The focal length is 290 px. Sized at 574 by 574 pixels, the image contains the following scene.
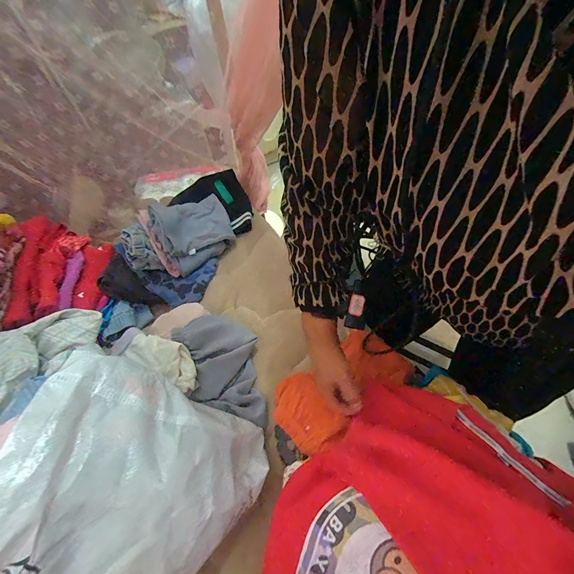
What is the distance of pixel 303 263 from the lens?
1.250 ft

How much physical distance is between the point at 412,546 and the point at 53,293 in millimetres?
822

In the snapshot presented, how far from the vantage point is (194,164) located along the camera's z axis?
126.2cm

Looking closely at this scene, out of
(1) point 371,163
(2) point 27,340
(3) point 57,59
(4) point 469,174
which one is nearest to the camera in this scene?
(4) point 469,174

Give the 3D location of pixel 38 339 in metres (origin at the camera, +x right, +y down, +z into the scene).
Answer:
(-0.482, 0.102, 0.567)

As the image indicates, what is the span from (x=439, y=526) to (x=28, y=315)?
0.820 meters

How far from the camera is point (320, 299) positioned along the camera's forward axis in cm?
38.6

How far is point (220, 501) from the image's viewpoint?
395 mm

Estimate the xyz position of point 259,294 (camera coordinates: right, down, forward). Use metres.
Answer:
(-0.067, 0.019, 0.722)

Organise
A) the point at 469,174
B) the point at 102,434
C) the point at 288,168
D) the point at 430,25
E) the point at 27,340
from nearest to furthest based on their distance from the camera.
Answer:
the point at 430,25 → the point at 469,174 → the point at 288,168 → the point at 102,434 → the point at 27,340

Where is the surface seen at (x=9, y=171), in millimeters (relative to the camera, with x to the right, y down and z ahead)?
(-697, -289, 736)

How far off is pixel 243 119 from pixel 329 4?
57.4 cm

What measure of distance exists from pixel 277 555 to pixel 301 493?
0.075 meters

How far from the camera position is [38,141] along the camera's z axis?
2.339 feet

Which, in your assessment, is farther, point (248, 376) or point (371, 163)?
point (248, 376)

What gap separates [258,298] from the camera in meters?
0.714

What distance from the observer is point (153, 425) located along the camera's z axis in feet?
1.318

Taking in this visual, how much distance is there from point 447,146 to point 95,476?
46.4cm

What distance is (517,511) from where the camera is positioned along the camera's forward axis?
0.285 metres

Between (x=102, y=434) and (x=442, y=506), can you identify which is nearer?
(x=442, y=506)

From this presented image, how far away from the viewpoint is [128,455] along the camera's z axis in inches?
14.18

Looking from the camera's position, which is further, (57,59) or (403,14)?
(57,59)

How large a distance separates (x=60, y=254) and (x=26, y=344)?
0.841 ft
